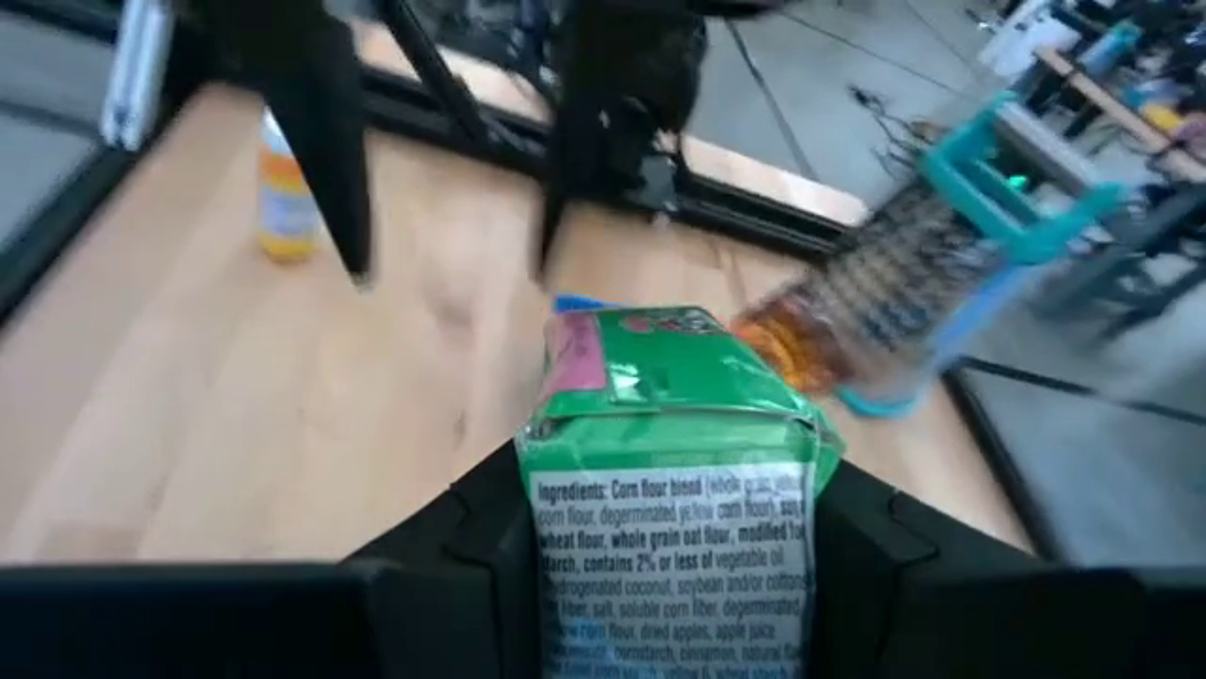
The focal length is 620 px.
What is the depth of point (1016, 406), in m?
2.330
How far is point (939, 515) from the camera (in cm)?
6.8
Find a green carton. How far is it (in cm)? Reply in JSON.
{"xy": [669, 498], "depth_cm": 7.3}
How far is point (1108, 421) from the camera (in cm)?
252.1
